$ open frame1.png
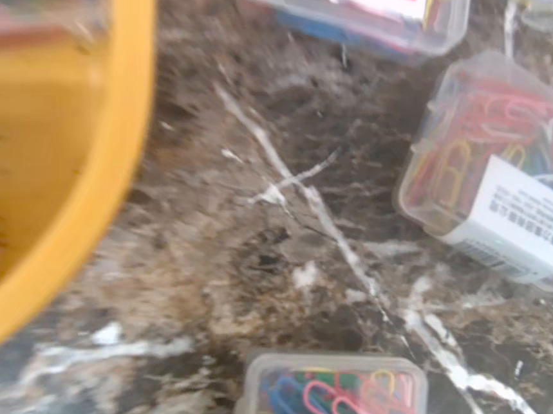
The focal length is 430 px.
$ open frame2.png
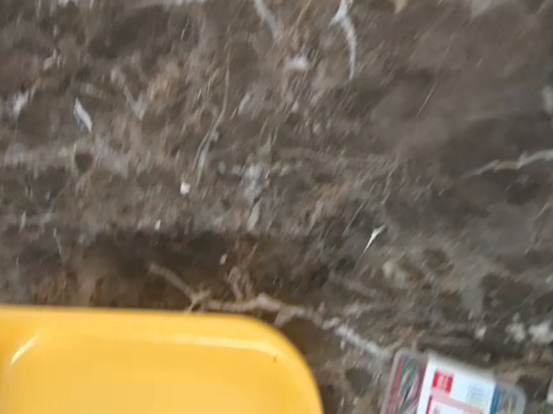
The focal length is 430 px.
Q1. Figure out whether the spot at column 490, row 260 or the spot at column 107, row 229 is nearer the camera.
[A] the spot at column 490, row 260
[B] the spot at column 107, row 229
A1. A

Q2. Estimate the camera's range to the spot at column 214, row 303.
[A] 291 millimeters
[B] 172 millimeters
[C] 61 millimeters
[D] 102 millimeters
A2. A

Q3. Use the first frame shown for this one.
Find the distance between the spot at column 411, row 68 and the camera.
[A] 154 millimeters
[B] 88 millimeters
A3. A

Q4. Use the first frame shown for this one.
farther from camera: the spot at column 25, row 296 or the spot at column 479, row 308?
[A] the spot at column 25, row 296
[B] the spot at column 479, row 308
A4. B

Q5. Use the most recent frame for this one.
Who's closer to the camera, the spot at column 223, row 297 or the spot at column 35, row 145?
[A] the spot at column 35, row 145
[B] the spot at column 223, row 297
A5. B

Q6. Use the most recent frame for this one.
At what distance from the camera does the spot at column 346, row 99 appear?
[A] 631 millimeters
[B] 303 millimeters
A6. B

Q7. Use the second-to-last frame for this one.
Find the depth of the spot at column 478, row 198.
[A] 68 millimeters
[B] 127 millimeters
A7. B

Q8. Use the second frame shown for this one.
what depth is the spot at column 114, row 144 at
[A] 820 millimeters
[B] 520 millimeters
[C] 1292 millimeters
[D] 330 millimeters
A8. D

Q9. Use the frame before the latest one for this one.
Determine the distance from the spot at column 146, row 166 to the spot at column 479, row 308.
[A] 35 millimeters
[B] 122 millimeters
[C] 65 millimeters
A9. B

